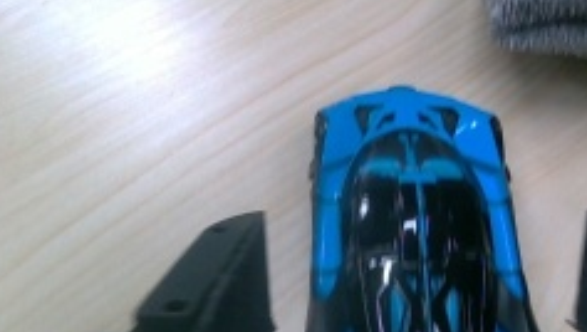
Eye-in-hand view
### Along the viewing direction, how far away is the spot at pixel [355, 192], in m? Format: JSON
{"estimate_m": 0.165}

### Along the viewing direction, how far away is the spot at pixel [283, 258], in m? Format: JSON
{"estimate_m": 0.184}

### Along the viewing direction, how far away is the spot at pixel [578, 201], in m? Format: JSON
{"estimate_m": 0.188}

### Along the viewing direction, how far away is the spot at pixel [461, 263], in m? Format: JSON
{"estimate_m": 0.141}

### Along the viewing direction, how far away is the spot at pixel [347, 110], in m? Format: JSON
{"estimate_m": 0.196}

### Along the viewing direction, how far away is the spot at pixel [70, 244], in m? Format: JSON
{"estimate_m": 0.195}

